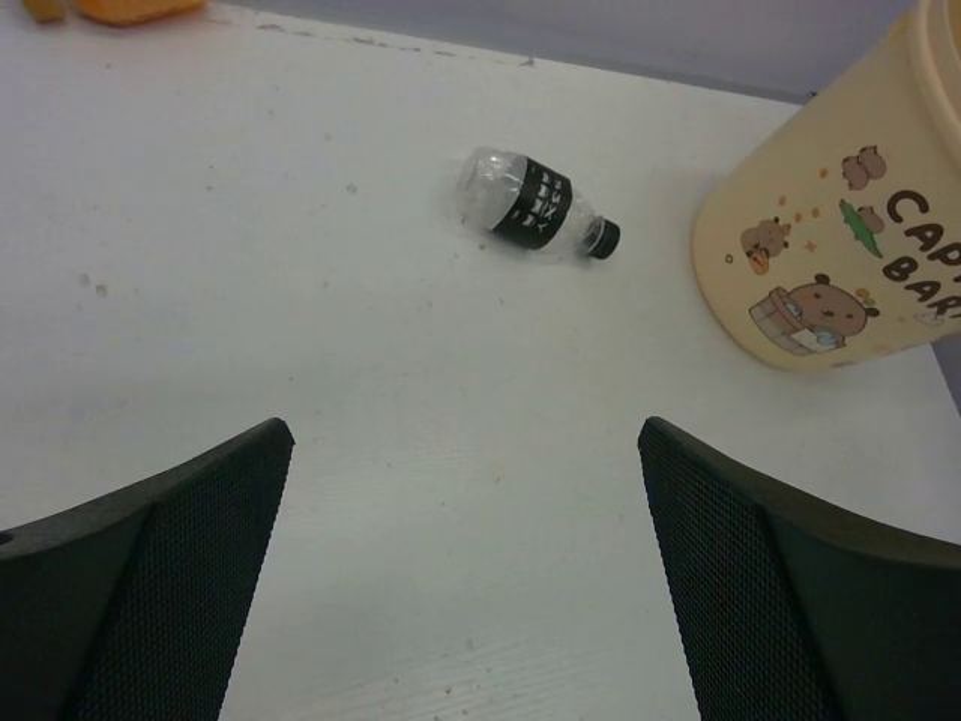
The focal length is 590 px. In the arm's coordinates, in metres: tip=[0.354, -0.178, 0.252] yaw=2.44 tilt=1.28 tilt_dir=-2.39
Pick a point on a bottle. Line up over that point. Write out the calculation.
Bottle: at (512, 196)
Spot straight below the gripper: (329, 553)
Offset right in the picture ≈ 0.097 m
Offset up in the picture ≈ 0.245 m
Picture right, in the arm's axes = (cos(yaw), sin(yaw)) = (cos(2.44), sin(2.44)) = (-0.764, 0.645)
Picture up, in the arm's axes = (-sin(yaw), cos(yaw)) = (-0.645, -0.764)
Move = offset right * picture right + offset up * picture up = 0.097 * (-0.764, 0.645) + 0.245 * (-0.645, -0.764) = (-0.232, -0.125) m
Goal = tip + move = (0.354, -0.178) + (-0.232, -0.125) = (0.122, -0.303) m
Length of the move = sqrt((-0.232)^2 + (-0.125)^2) = 0.264 m
Lined up to begin with (within 0.02 m)? 0.264 >= 0.02, so no
